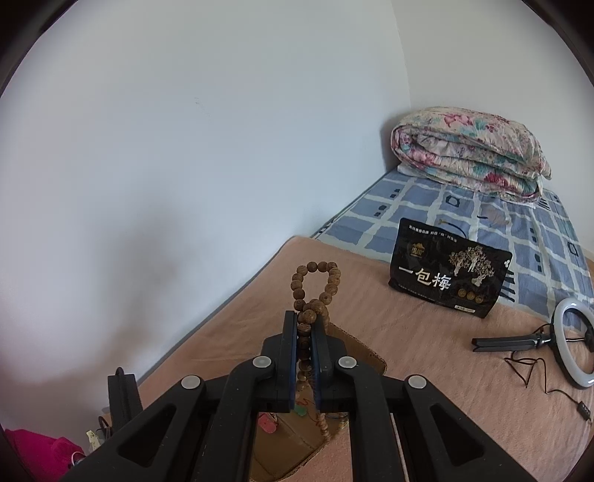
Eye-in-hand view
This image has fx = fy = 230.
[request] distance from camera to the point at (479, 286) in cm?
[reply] ~32.0 cm
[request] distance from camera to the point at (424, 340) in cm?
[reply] ~35.1 cm
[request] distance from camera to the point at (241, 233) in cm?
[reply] ~51.2 cm
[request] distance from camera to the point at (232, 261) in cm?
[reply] ~51.7 cm
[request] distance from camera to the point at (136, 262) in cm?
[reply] ~34.4 cm
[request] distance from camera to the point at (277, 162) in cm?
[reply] ~51.8 cm
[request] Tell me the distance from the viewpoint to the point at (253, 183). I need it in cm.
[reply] ~49.0 cm
